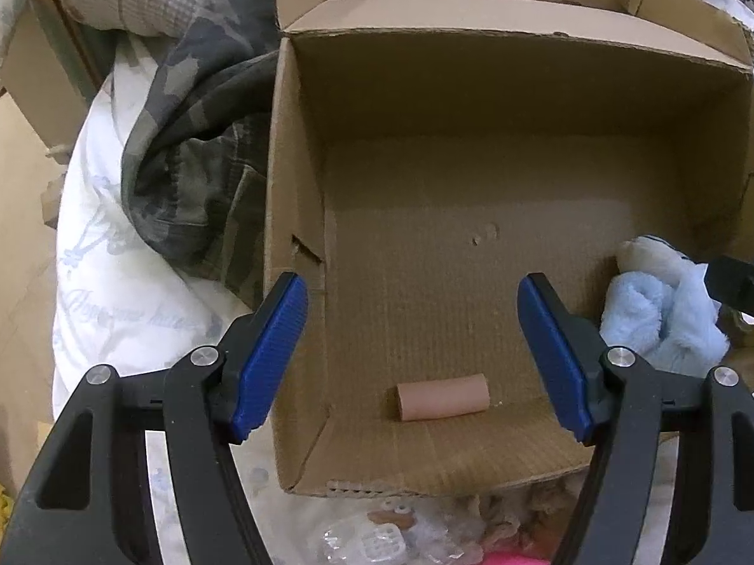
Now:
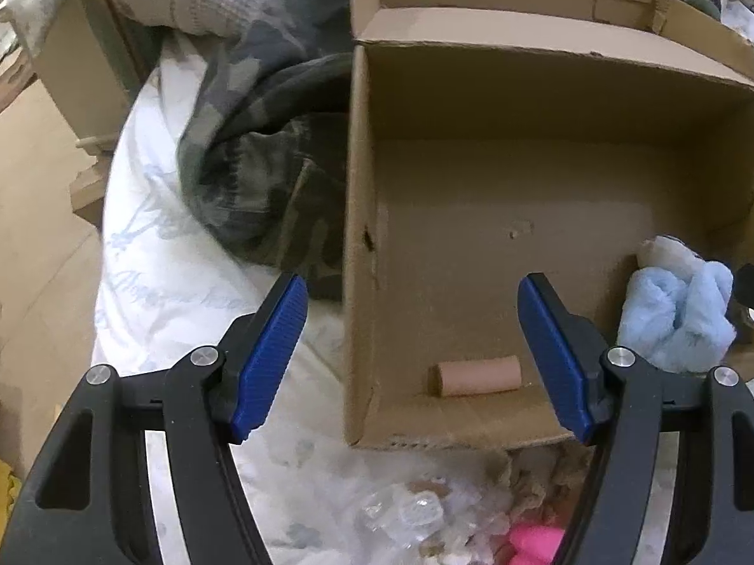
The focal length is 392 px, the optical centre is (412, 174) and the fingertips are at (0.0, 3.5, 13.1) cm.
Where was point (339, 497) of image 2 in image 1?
[299, 527]
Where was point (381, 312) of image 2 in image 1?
[332, 330]
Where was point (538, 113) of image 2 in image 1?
[500, 105]
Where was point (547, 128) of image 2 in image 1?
[512, 120]
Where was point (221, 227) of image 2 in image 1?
[161, 243]
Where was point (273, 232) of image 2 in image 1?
[216, 246]
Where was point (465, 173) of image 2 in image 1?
[422, 173]
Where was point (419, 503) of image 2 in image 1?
[379, 537]
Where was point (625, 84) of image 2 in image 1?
[597, 69]
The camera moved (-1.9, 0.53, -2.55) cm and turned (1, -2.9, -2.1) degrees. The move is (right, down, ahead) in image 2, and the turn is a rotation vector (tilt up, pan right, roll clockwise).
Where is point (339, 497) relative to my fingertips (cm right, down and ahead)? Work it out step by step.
Match in image 1: (299, 527)
Lens distortion: too large to triangulate
Depth by eye ≈ 16.6 cm
Right of the camera ≈ -4.2 cm
Down from the camera ≈ 18.6 cm
Offset = (right, down, depth) − fingertips = (-4.2, 18.6, 16.6) − (0.0, 3.5, 13.1) = (-4.2, 15.1, 3.5) cm
Is that point where the fingertips would close? no
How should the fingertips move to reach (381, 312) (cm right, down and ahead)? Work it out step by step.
Match in image 1: (332, 330)
Lens distortion: too large to triangulate
Depth by eye ≈ 23.6 cm
Right of the camera ≈ -1.9 cm
Down from the camera ≈ 8.7 cm
Offset = (right, down, depth) − fingertips = (-1.9, 8.7, 23.6) − (0.0, 3.5, 13.1) = (-1.9, 5.2, 10.5) cm
Is that point where the fingertips would close? no
